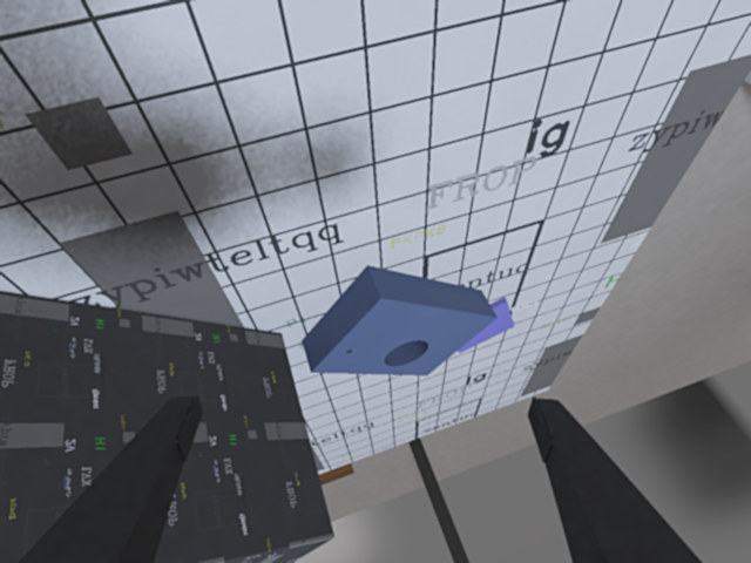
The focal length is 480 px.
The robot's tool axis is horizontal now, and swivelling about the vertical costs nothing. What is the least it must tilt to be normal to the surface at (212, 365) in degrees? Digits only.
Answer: 0
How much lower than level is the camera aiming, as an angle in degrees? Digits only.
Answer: 34
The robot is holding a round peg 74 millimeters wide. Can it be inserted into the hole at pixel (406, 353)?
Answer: no
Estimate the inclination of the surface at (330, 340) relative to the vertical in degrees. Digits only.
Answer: 1
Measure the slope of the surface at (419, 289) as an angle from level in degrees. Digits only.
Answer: 90
